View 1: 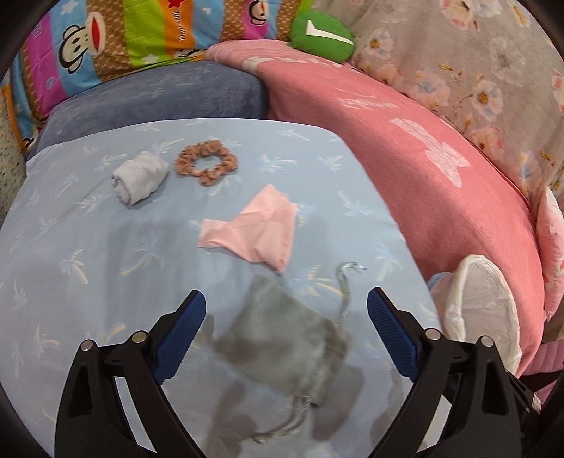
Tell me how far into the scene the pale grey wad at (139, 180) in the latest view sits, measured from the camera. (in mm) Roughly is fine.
176
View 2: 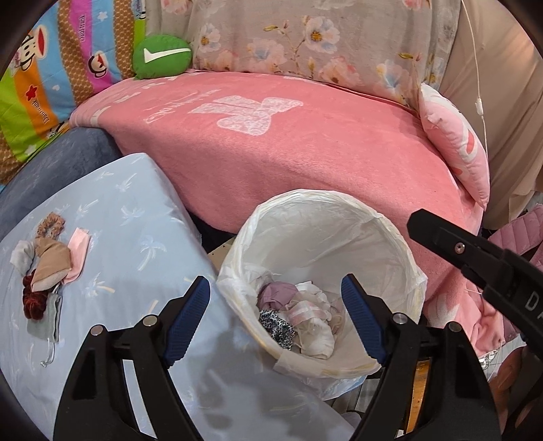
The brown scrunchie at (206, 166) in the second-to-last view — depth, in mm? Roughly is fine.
252
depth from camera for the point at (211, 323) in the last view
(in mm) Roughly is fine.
182
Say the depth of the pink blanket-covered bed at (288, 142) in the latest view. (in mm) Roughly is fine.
353
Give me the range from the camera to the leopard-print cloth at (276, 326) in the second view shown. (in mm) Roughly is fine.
327
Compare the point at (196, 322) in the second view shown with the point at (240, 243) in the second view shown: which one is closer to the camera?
point at (196, 322) in the second view shown
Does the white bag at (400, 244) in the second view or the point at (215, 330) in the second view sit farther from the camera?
white bag at (400, 244) in the second view
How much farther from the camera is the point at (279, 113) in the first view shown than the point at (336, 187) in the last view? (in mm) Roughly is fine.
248
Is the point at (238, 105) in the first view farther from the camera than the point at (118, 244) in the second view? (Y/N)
Y
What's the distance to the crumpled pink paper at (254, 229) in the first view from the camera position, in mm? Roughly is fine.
190
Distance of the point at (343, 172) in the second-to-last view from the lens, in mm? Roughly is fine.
309
